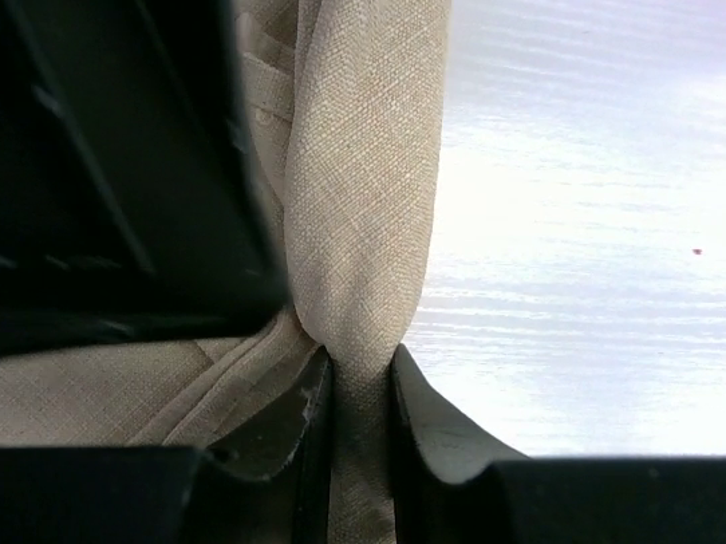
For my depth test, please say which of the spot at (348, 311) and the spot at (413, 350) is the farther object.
The spot at (413, 350)
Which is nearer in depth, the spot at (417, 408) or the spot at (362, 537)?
The spot at (417, 408)
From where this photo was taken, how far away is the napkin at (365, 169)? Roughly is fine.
Approx. 13 centimetres
